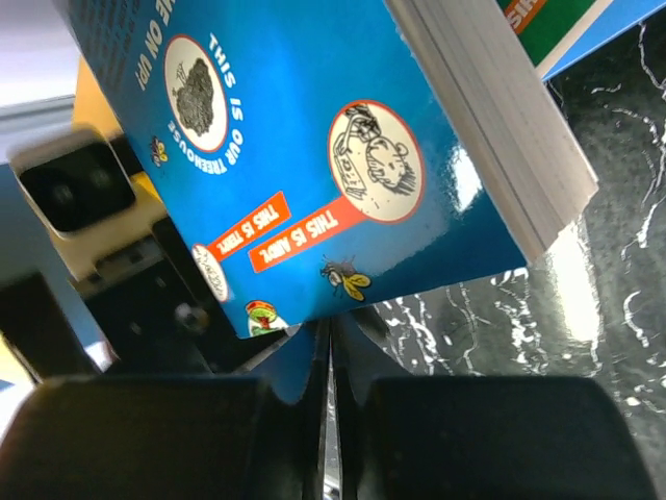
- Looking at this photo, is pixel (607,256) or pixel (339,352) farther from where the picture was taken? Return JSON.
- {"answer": "pixel (607,256)"}
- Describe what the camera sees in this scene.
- A thick blue paperback with cartoon drawings and red labels is close to the camera, just beyond the dark gripper fingers. Part of another book with green, blue and red colouring shows in the top right corner, and a dark surface lies underneath. On the left there is blurry black and tan equipment.
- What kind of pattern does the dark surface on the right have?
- It has a marble-like pattern of white veins on a dark background.
